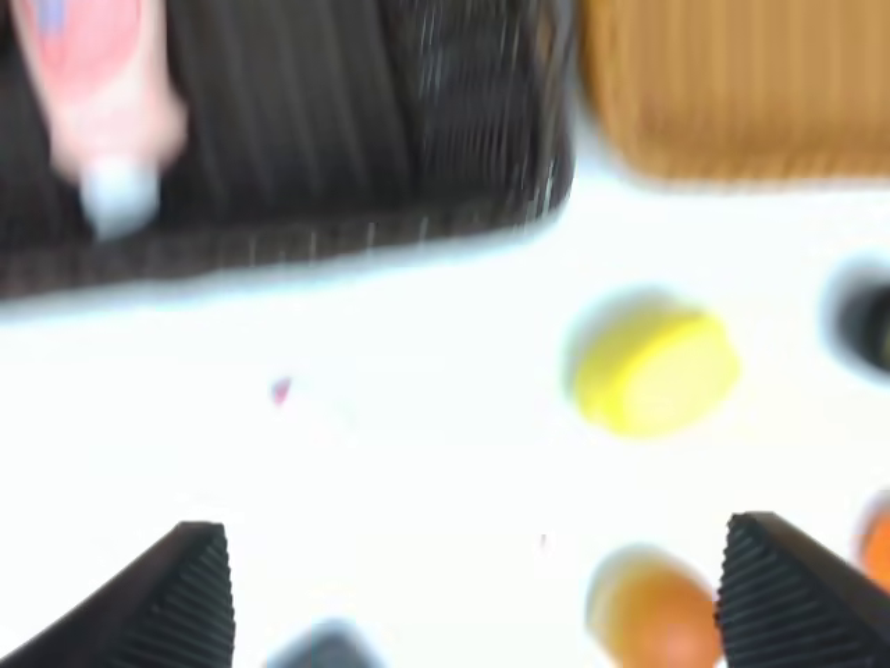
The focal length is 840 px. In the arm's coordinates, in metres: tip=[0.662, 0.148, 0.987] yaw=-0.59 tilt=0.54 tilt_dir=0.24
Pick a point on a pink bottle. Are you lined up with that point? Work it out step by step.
Pink bottle: at (104, 96)
Where the gripper would land: (232, 401)
Gap right in the image ≈ -0.049 m
Gap up in the image ≈ 0.122 m
Image right, in the arm's axes = (cos(yaw), sin(yaw)) = (cos(-0.59), sin(-0.59)) = (0.831, -0.556)
Image up, in the arm's axes = (-sin(yaw), cos(yaw)) = (0.556, 0.831)
Move = gap right × image right + gap up × image up = -0.049 × (0.831, -0.556) + 0.122 × (0.556, 0.831) = (0.027, 0.129) m
Target = tip + move = (0.662, 0.148) + (0.027, 0.129) = (0.689, 0.277) m
Distance to move = √(0.027² + 0.129²) = 0.132 m
Lined up (within 0.02 m)? 0.132 ≥ 0.02, so no
